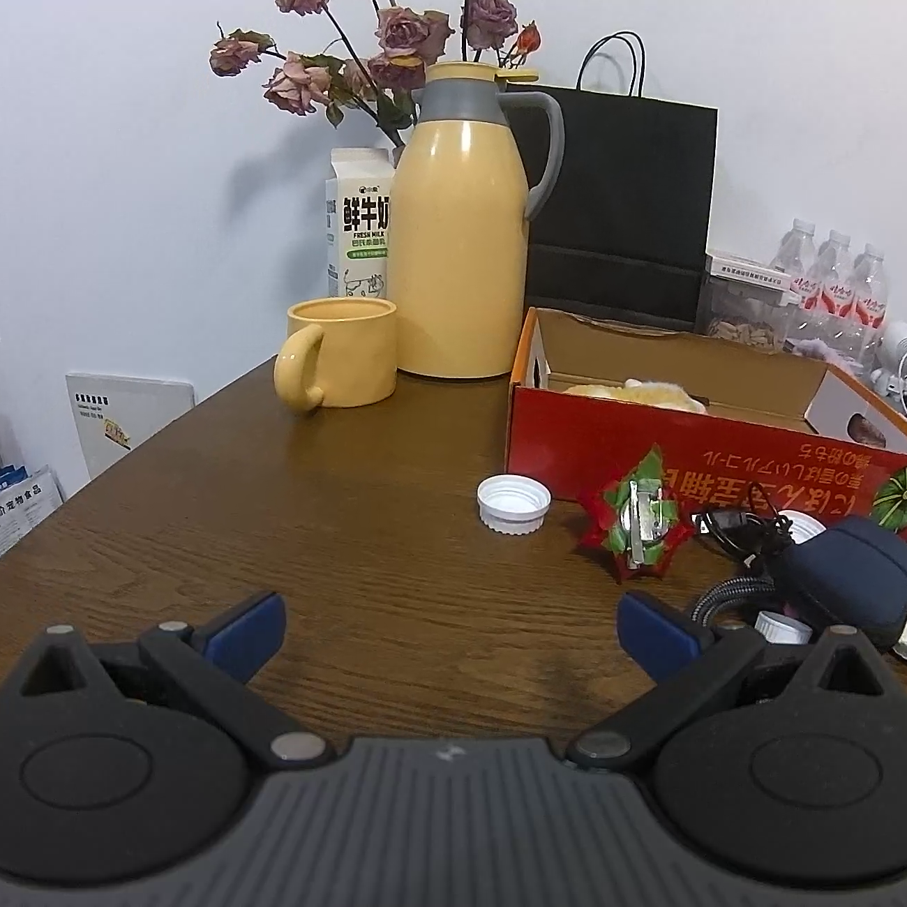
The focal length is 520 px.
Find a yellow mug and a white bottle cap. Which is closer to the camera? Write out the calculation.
Yellow mug: pixel (338, 358), depth ≈ 40.3 cm
White bottle cap: pixel (513, 503), depth ≈ 28.2 cm
Depths: 28.2 < 40.3
Closer: white bottle cap
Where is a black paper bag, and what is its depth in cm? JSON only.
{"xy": [624, 201], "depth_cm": 51.5}
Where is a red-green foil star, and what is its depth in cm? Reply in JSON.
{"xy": [638, 524], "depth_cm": 24.5}
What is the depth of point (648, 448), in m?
0.283
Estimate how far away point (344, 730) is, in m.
0.172
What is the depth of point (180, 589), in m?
0.229
